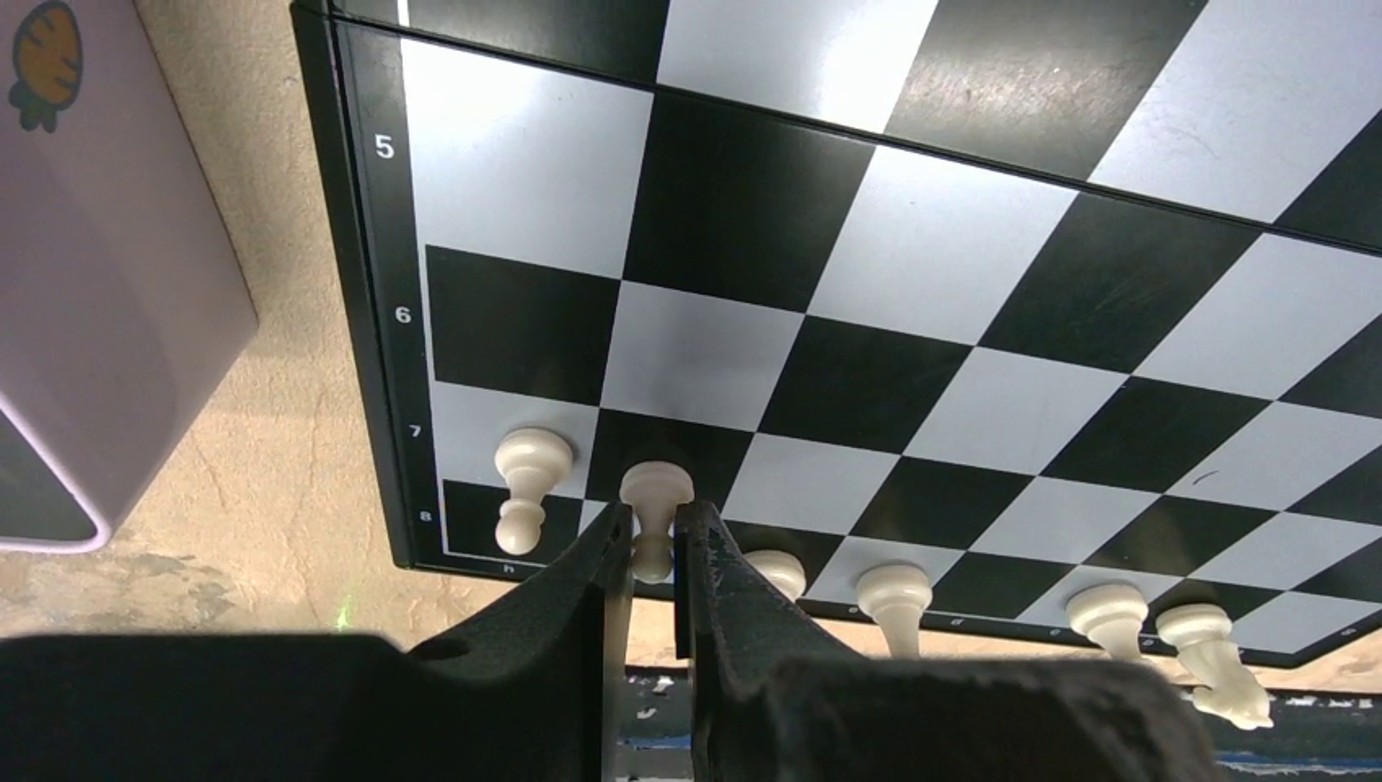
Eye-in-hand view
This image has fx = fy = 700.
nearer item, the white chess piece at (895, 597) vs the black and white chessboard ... The black and white chessboard.
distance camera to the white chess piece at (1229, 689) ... 18 centimetres.
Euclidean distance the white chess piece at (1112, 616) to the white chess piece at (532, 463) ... 15 centimetres.
